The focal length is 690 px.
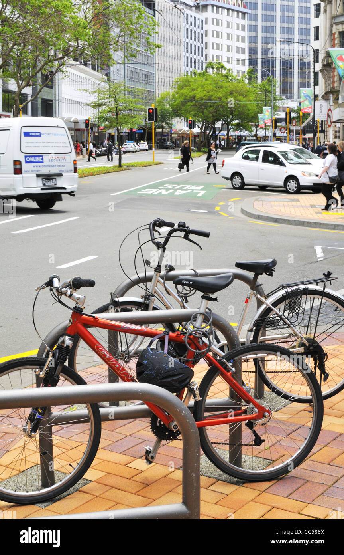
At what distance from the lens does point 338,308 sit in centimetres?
493

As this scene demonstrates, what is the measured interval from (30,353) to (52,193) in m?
12.9

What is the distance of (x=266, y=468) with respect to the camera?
147 inches

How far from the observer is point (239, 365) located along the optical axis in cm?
363

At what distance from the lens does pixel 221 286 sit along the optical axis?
3.51 m

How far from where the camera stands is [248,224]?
16.4m

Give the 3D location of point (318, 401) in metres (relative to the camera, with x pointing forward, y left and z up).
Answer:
(3.66, -0.78, -0.65)

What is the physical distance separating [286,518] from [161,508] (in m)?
0.78

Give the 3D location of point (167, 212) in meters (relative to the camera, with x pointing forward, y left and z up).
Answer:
(18.89, 0.12, 1.77)

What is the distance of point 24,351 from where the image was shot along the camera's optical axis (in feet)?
20.3

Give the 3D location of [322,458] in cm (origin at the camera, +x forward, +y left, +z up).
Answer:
(391, -85, -102)

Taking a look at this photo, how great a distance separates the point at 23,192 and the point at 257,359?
48.6 ft

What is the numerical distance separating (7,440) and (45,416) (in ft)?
0.89

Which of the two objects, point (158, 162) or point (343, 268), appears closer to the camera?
point (343, 268)

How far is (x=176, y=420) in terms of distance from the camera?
2.57 meters

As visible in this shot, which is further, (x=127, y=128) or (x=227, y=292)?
(x=127, y=128)

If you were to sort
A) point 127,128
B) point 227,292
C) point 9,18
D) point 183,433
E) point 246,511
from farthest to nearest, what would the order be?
point 127,128, point 9,18, point 227,292, point 246,511, point 183,433

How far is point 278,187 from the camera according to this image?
27.4 m

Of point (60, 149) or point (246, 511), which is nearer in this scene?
point (246, 511)

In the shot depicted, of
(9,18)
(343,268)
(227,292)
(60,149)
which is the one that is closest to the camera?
(227,292)

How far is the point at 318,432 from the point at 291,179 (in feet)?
72.4

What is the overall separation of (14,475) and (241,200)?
20.0 m

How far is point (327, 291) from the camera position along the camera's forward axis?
4.87 meters
